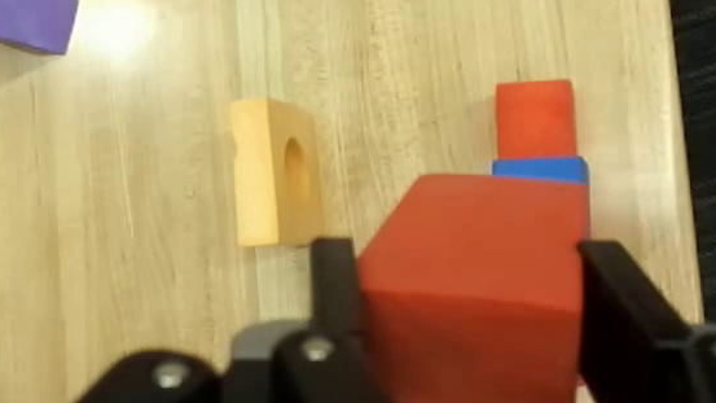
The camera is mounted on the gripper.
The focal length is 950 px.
* **less depth (point (x=534, y=93) vs point (x=453, y=241)):** Point (x=453, y=241)
* **the purple wedge near (x=8, y=7) distance from lens:** 0.566 m
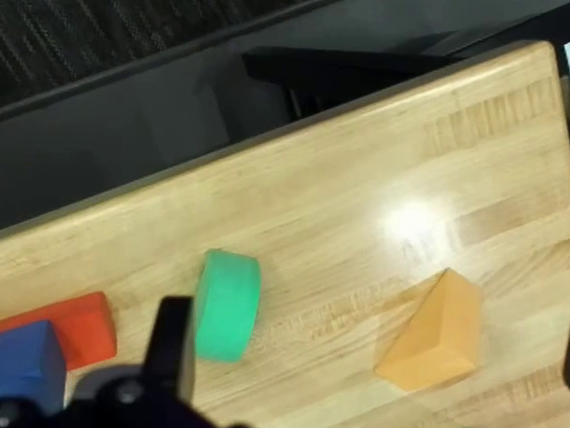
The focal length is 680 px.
* **less depth (point (x=211, y=77) vs point (x=427, y=170)):** Point (x=427, y=170)
* **the orange wedge near (x=441, y=337) distance from lens:** 0.497 m
